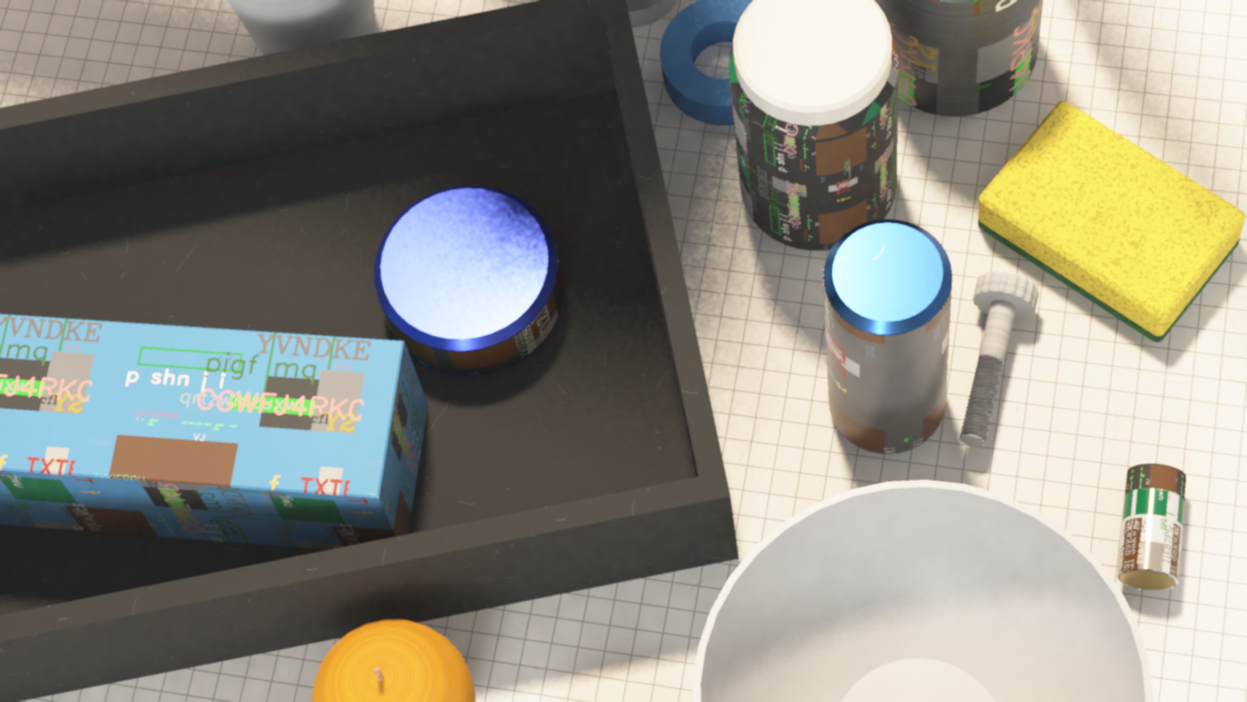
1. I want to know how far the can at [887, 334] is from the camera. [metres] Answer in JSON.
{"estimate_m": 1.10}
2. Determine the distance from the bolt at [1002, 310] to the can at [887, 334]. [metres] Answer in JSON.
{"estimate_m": 0.14}
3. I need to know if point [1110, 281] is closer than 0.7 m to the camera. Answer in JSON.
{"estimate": false}
